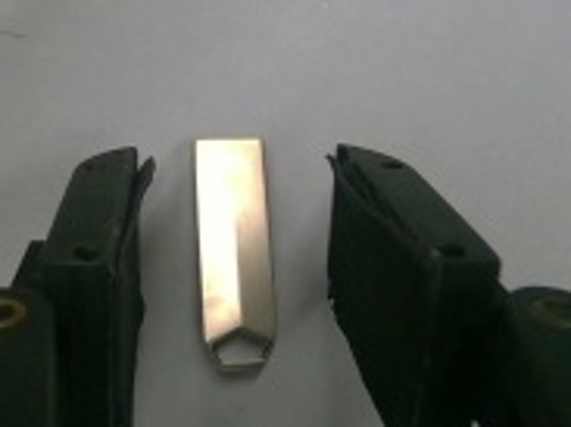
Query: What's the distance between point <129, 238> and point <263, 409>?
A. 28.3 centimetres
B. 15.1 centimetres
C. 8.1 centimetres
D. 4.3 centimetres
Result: D
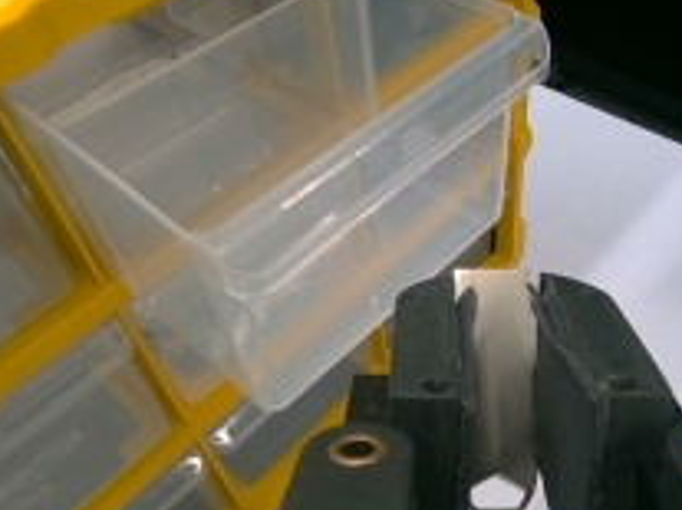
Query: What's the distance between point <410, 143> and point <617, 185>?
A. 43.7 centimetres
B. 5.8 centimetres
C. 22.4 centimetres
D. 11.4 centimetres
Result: A
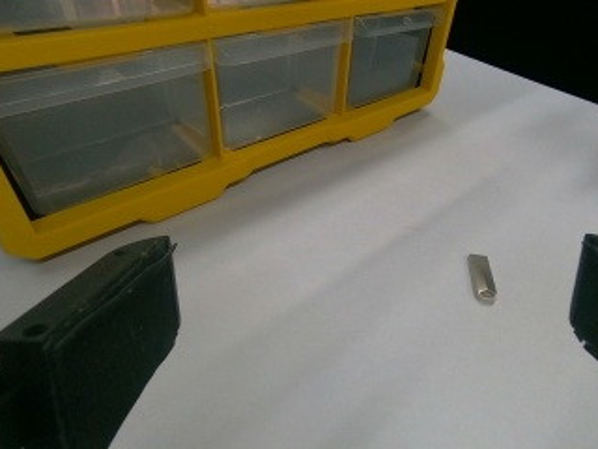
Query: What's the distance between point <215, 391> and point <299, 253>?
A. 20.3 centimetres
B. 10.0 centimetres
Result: B
